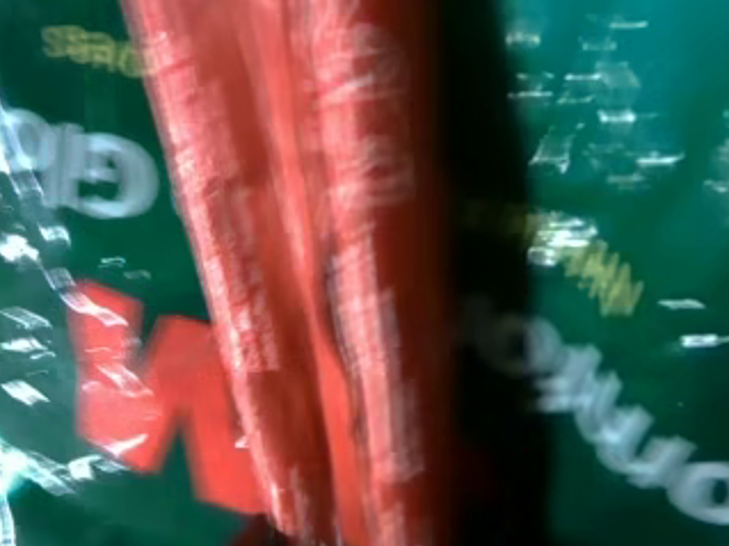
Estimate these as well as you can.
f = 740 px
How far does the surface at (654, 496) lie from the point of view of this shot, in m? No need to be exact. 0.06 meters
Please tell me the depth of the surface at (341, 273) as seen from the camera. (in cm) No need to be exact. 6 centimeters
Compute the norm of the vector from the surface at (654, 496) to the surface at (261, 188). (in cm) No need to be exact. 4 centimeters
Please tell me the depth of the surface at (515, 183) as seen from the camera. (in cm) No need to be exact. 6 centimeters
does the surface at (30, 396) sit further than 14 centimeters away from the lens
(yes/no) No
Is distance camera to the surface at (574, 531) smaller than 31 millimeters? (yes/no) No
